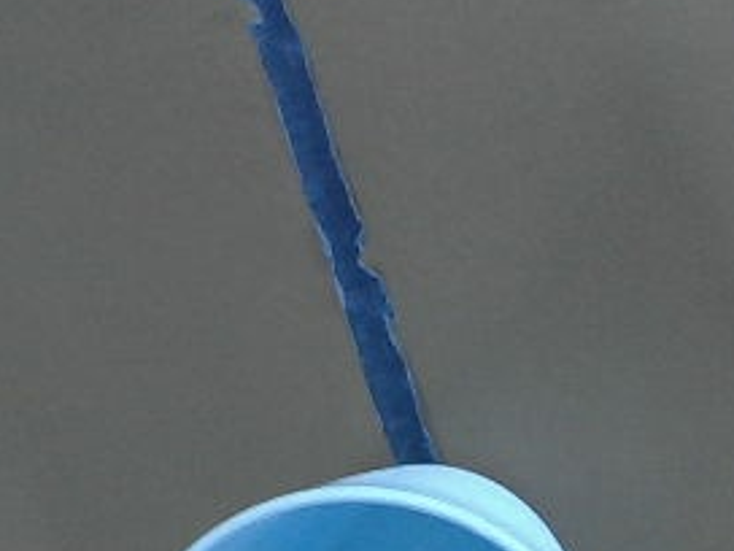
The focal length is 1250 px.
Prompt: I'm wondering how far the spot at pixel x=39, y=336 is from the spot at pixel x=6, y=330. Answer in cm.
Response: ~0.8 cm

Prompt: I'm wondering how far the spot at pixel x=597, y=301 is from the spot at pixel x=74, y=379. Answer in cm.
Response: ~11.3 cm

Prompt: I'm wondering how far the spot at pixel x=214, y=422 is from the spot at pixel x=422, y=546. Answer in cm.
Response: ~5.0 cm

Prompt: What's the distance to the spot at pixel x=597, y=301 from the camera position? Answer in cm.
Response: ~25.5 cm

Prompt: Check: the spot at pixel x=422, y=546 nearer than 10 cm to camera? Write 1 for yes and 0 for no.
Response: 0

